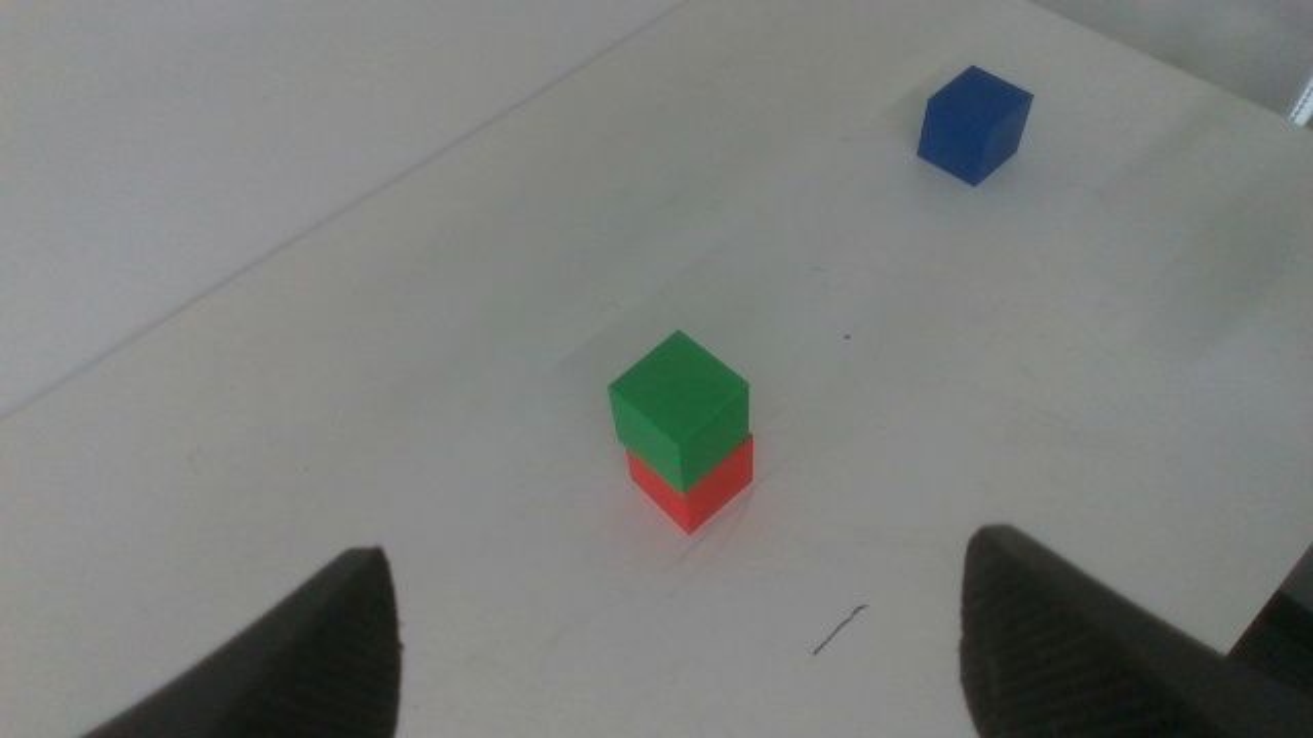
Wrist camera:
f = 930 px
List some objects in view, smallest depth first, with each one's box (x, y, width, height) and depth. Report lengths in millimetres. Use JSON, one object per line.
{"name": "green cube", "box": [609, 332, 140, 160], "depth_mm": 450}
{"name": "red cube", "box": [626, 435, 127, 98], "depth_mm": 499}
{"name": "blue cube", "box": [917, 66, 117, 121], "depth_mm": 634}

